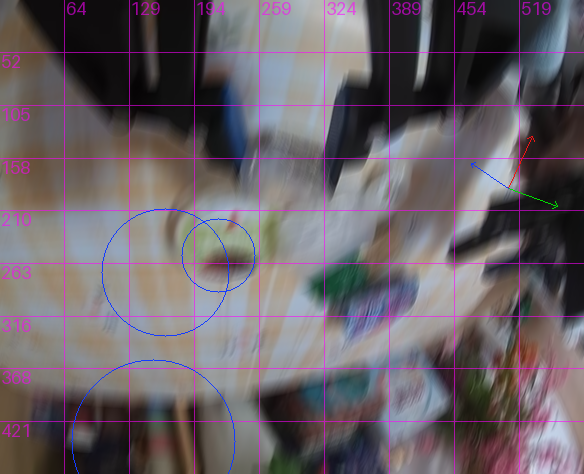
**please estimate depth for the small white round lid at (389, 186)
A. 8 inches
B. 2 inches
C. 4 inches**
A

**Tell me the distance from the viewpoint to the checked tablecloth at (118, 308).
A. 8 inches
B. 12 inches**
A

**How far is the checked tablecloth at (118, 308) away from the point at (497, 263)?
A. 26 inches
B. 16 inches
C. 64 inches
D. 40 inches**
B

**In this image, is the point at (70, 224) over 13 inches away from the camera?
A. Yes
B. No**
B

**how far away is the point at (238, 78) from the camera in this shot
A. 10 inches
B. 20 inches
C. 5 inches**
C

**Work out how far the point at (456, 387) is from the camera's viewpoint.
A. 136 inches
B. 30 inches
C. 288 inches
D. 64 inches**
B

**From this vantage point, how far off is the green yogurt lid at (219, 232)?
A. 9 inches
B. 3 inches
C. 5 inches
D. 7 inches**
D

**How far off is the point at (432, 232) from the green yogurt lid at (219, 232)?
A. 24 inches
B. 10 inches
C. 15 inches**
B

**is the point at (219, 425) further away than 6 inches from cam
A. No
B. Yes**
B

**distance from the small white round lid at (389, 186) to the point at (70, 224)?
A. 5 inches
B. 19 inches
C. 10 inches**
C

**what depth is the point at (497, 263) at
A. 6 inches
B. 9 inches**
B

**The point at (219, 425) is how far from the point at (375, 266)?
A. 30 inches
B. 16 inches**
B

